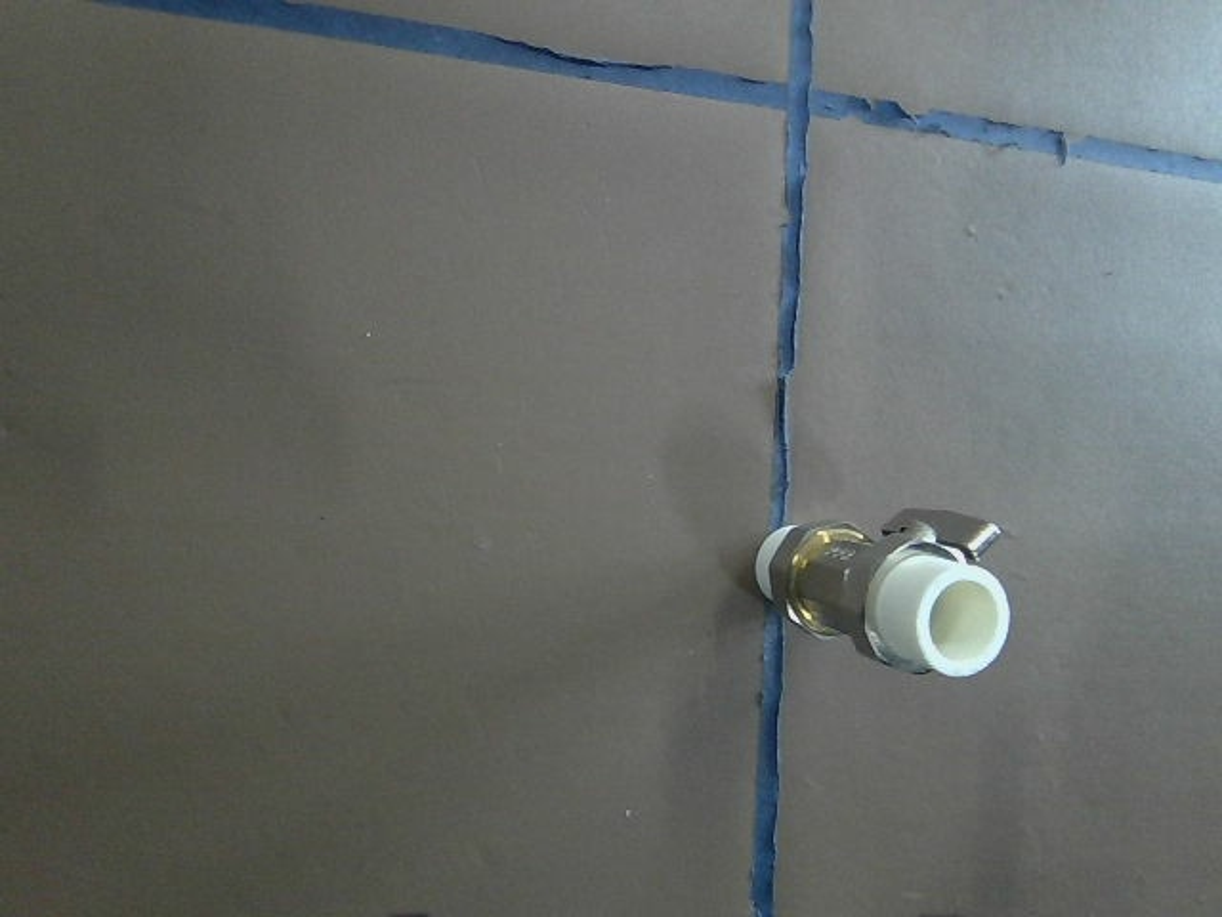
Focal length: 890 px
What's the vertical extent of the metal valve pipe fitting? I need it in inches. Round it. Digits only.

4

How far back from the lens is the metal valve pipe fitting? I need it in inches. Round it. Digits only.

10

